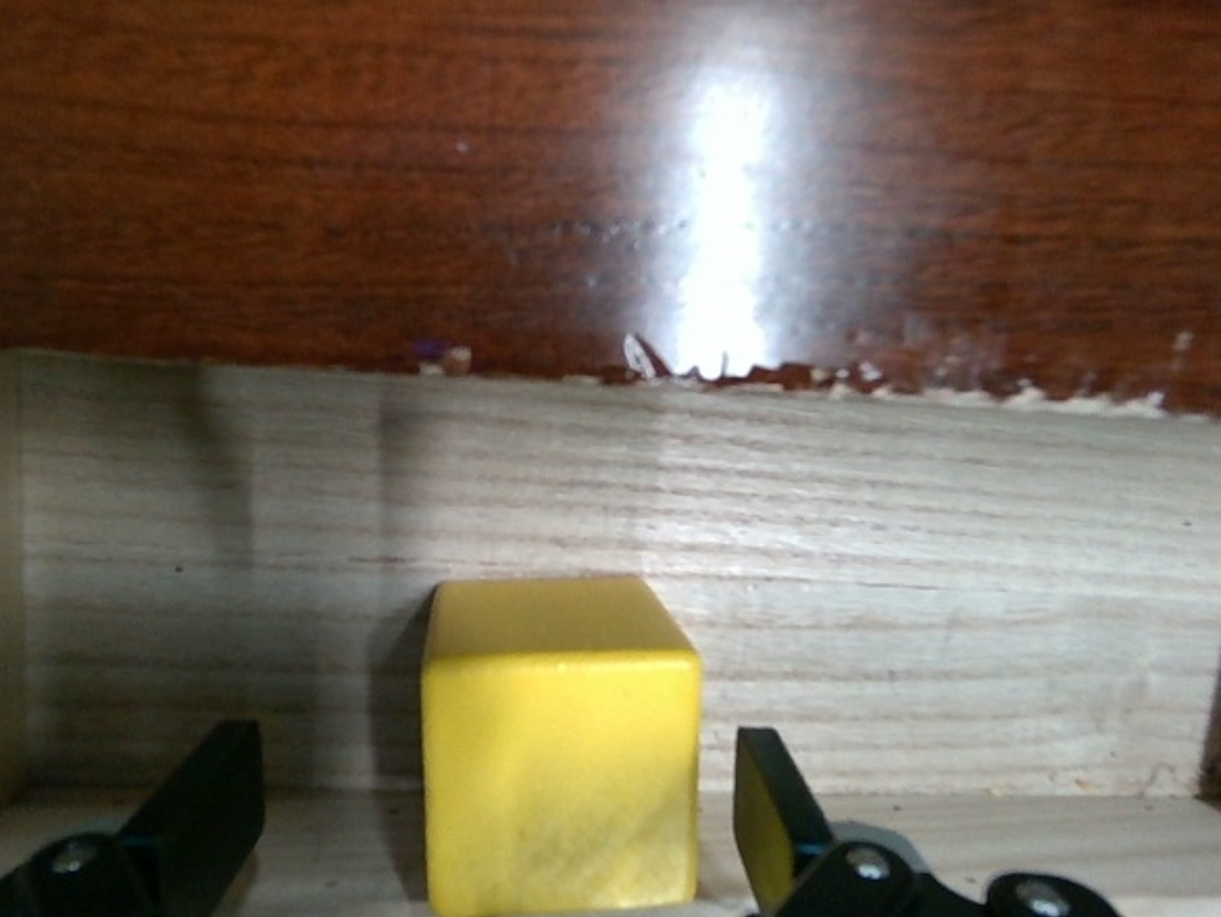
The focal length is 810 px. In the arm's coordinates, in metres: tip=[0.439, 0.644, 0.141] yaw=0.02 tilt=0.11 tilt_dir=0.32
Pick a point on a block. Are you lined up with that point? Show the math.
Block: at (561, 690)
Going straight down, the gripper lands at: (506, 746)
Gap right in the image ≈ 0.008 m
Gap up in the image ≈ 0.018 m
Image right, in the arm's axes = (cos(yaw), sin(yaw)) = (cos(0.02), sin(0.02)) = (1.000, 0.020)
Image up, in the arm's axes = (-sin(yaw), cos(yaw)) = (-0.020, 1.000)
Move = gap right × image right + gap up × image up = 0.008 × (1.000, 0.020) + 0.018 × (-0.020, 1.000) = (0.008, 0.018) m
New position = tip + move = (0.439, 0.644) + (0.008, 0.018) = (0.447, 0.662) m
Distance to move = √(0.008² + 0.018²) = 0.01970 m
Lined up (within 0.02 m)? 0.01970 < 0.02, so yes
